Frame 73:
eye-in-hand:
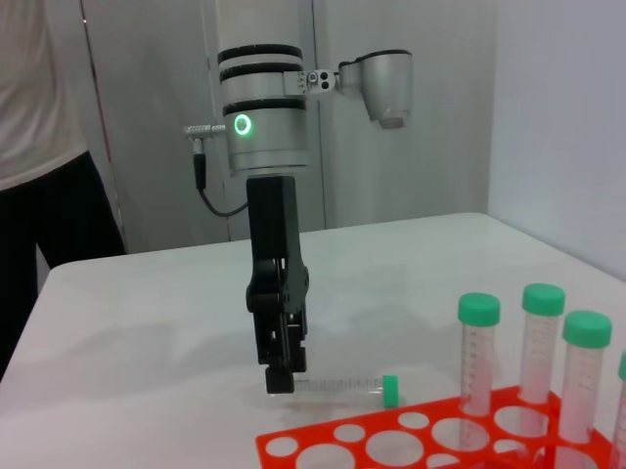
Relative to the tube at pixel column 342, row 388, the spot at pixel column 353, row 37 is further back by 102.6 centimeters.
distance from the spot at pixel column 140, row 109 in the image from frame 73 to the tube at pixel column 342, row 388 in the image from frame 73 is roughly 162.3 centimeters
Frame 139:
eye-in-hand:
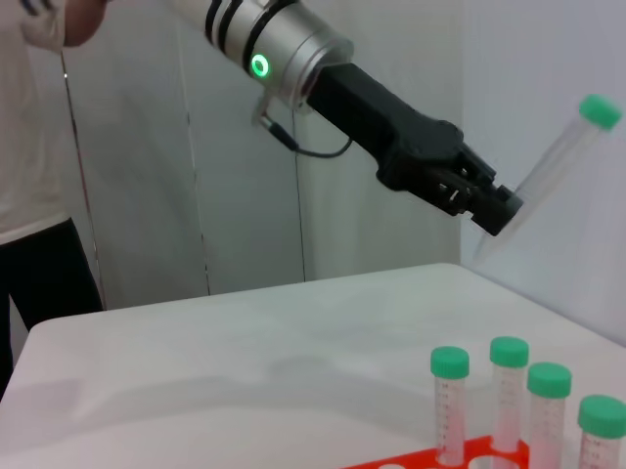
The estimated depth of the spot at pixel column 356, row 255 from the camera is 151.8 centimeters.
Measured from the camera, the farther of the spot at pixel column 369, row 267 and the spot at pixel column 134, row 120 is the spot at pixel column 134, row 120.
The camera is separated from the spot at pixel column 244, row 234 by 201.5 centimeters.
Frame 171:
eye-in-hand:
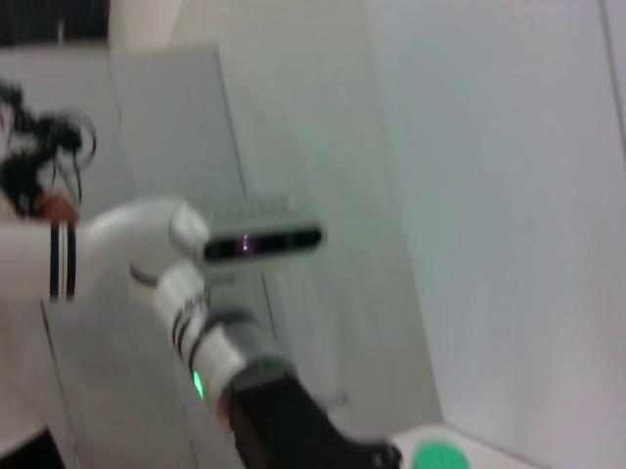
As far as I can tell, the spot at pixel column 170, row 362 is 192.2 centimeters from the camera.
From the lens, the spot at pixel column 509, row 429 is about 77.0 centimeters away.
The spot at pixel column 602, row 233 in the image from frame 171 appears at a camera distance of 57.8 centimeters.
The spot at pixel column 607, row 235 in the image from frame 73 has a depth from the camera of 66.7 centimeters.
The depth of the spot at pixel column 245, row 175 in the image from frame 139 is 195.5 centimeters.
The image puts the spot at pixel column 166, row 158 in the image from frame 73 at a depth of 193.9 centimeters.
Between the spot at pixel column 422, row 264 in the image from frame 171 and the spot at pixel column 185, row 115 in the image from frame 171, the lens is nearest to the spot at pixel column 422, row 264 in the image from frame 171.
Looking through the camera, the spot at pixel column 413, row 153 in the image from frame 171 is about 86.4 centimeters away.
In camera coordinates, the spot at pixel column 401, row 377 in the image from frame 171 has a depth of 111.2 centimeters.
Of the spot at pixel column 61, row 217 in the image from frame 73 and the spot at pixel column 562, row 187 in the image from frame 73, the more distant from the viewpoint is the spot at pixel column 61, row 217 in the image from frame 73.
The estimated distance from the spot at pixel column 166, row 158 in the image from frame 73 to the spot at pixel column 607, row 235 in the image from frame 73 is 153.4 centimeters.
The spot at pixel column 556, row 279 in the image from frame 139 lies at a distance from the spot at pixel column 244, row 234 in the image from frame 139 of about 140.1 centimeters.
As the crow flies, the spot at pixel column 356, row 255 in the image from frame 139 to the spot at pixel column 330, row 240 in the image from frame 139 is 20.1 centimeters.
